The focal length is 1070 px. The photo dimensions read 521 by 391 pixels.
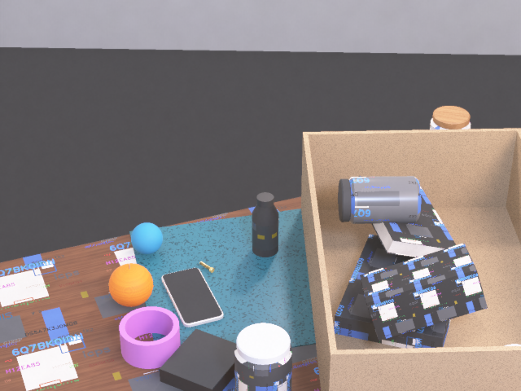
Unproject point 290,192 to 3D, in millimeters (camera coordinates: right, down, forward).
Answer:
(102, -10, 3683)

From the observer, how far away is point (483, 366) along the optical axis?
4.854 feet

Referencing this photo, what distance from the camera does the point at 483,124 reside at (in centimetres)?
407.1

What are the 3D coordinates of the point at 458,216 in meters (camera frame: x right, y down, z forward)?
(0.374, 0.039, 2.026)

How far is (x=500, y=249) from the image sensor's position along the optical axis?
193.7 cm

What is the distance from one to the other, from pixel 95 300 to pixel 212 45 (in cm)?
288.9

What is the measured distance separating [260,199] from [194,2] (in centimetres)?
275.6

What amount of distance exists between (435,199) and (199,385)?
0.662 m

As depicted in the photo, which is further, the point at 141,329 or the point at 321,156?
the point at 321,156

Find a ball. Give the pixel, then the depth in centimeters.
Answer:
[146,238], 189.4 centimeters

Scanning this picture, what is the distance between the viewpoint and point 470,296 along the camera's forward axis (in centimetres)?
161.8

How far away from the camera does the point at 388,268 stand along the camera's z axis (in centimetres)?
169.9

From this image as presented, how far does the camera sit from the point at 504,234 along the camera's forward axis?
77.84 inches

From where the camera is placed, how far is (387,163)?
1.990 metres

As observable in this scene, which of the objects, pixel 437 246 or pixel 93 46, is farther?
pixel 93 46

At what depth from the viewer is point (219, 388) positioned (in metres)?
1.625

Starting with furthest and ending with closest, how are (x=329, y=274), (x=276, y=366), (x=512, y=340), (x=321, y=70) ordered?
(x=321, y=70) > (x=329, y=274) > (x=512, y=340) > (x=276, y=366)

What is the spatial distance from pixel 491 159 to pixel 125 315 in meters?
0.747

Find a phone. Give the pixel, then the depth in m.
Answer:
[192, 297], 1.814 m
